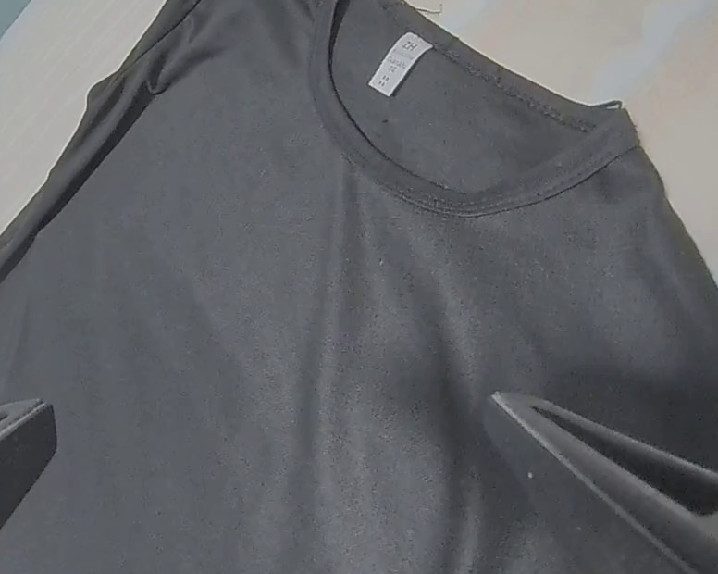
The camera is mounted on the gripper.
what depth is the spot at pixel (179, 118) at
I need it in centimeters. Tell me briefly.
Seen from the camera, the spot at pixel (179, 118) lies at a depth of 28.7 centimeters.
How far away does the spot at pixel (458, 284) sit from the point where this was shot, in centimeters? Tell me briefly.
The distance between the lens and the spot at pixel (458, 284) is 16.6 centimeters.
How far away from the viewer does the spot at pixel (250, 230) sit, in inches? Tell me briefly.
From the lens, the spot at pixel (250, 230) is about 8.8 inches away.
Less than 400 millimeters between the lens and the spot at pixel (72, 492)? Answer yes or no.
Yes
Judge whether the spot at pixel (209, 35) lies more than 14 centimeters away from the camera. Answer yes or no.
Yes
